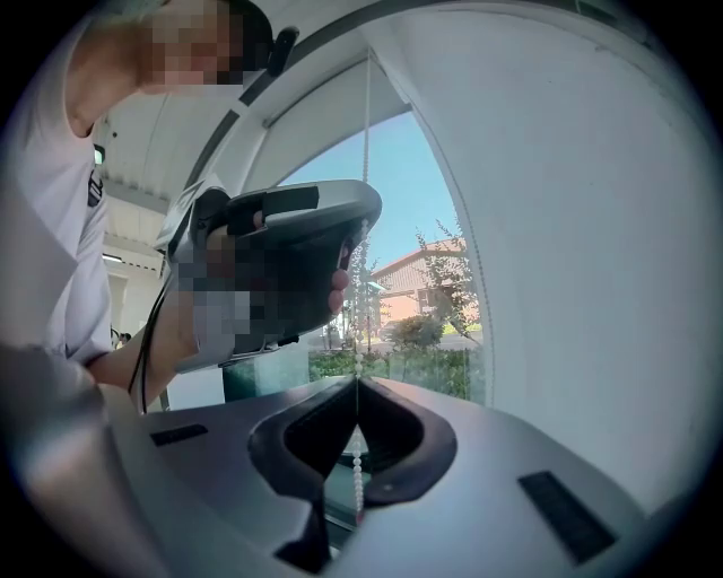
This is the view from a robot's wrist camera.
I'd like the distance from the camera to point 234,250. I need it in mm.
99 millimeters.

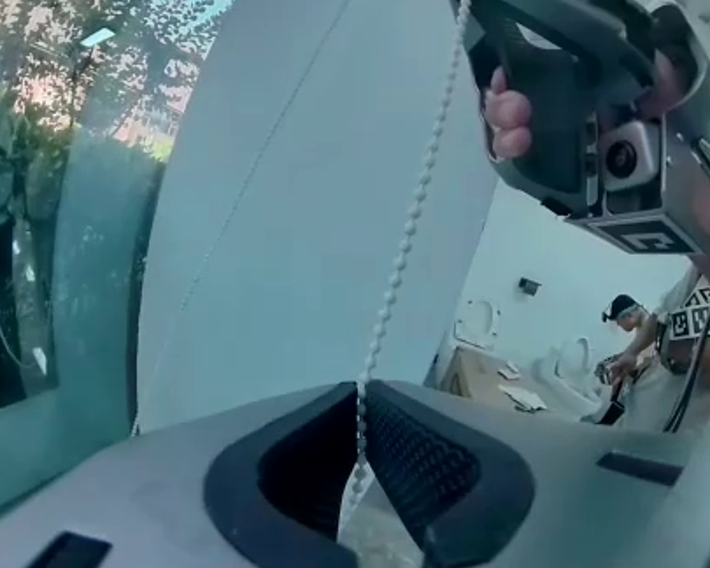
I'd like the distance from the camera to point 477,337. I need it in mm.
2276 millimeters.

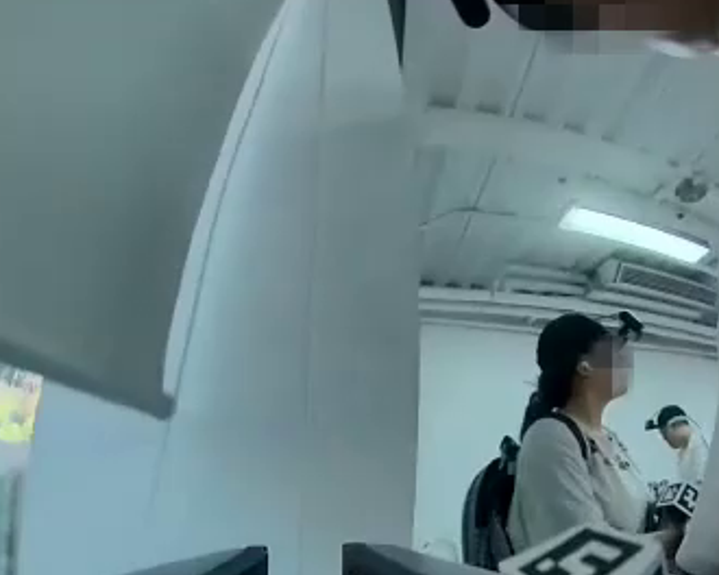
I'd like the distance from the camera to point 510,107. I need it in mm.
1725 millimeters.

